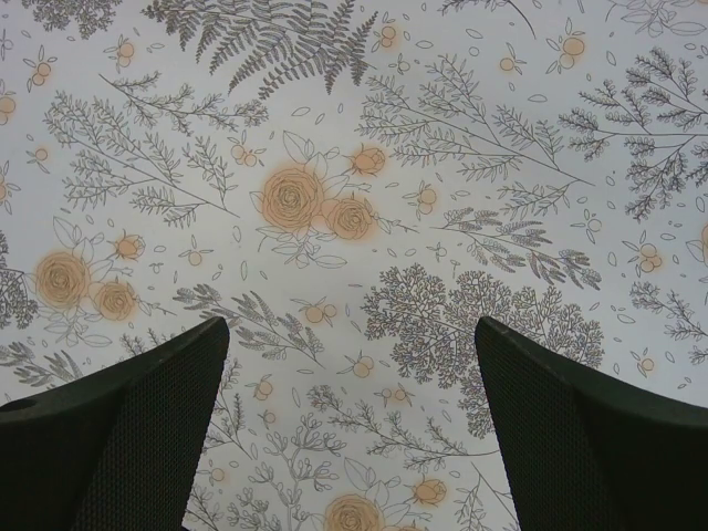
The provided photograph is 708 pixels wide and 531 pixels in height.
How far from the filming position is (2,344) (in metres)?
0.304

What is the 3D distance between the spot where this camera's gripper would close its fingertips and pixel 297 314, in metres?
0.144

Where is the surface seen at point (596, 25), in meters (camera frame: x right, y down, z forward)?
(0.152, -0.153, 0.269)

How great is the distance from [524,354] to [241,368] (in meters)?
0.223

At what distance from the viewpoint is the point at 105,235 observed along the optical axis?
0.297 m

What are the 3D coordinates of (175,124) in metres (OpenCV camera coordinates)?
(-0.121, -0.098, 0.291)

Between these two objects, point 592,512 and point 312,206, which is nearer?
point 592,512

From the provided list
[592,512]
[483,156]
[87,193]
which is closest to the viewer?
[592,512]

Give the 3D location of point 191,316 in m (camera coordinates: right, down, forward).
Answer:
(-0.110, 0.031, 0.294)

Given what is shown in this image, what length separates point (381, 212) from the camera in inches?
11.12

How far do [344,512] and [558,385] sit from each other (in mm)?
248

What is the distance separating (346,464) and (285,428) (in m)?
0.047

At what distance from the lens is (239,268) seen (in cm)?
29.0

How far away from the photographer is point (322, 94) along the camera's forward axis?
283mm

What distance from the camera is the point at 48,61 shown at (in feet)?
0.973

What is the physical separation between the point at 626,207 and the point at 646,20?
0.116m

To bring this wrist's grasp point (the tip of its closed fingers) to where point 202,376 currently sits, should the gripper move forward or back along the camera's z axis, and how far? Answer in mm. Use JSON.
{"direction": "back", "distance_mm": 24}

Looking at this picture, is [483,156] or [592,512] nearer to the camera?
[592,512]

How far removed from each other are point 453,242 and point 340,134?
0.333ft

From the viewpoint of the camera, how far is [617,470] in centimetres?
6.9

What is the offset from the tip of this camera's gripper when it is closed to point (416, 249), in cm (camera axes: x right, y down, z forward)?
(4.1, -3.3, 13.2)

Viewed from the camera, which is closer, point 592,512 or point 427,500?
point 592,512

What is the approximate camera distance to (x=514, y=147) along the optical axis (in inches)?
10.82

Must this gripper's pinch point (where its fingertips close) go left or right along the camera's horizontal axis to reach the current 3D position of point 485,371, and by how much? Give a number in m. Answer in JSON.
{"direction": "right", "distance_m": 0.044}

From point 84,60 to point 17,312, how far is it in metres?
0.182

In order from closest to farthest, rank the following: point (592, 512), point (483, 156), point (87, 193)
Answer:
point (592, 512), point (483, 156), point (87, 193)

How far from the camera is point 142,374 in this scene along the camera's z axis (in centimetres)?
9.4
